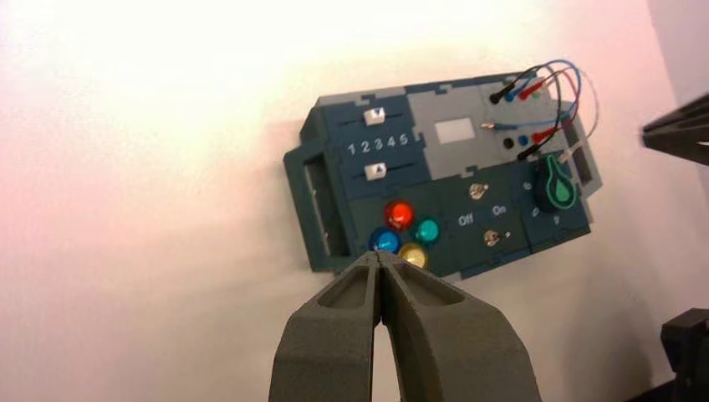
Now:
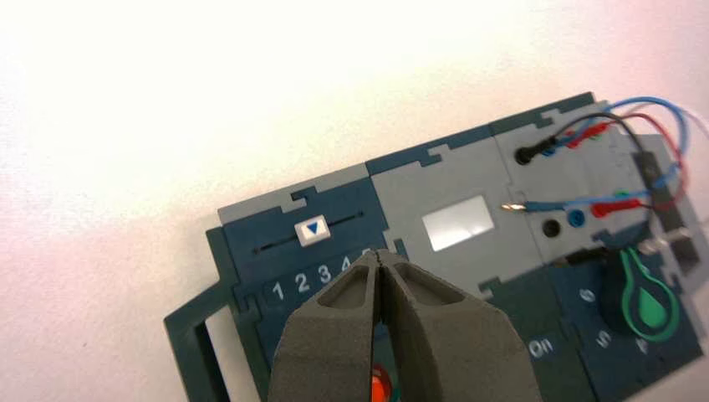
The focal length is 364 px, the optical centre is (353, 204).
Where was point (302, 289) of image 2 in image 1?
[365, 150]
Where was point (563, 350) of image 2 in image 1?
[512, 214]
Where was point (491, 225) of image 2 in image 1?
[473, 136]
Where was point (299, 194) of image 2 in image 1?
[366, 97]
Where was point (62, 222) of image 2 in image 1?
[186, 110]
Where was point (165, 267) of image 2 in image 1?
[254, 151]
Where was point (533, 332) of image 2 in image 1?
[496, 200]
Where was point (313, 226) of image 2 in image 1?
[377, 111]
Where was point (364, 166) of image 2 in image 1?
[403, 88]
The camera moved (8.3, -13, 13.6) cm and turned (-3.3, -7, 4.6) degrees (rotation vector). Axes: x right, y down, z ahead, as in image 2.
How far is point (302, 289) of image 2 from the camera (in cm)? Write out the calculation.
In image 1: (365, 150)
Lens distortion: small
Without the rotation = (365, 150) rotated by (3.3, 7, -4.6) degrees = (405, 125)
Parallax in y = 125 - 289 = -164 px
Pixels from centre = 125 - 204 = -79 px
Depth = (focal length * move down - pixels from centre * move ahead) / parallax = (364 * (-13) - (-79) * 13.6) / (-164) = (-4732 - (-1074.4)) / (-164) = -3657.6 / (-164) = 22.3 cm
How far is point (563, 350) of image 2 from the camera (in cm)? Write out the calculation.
In image 1: (512, 214)
Lens distortion: small
Without the rotation = (512, 214) rotated by (3.3, 7, -4.6) degrees = (568, 177)
Parallax in y = 177 - 350 = -173 px
Pixels from centre = 177 - 204 = -27 px
Depth = (focal length * move down - pixels from centre * move ahead) / parallax = (364 * (-13) - (-27) * 13.6) / (-173) = (-4732 - (-367.2)) / (-173) = -4364.8 / (-173) = 25.2 cm
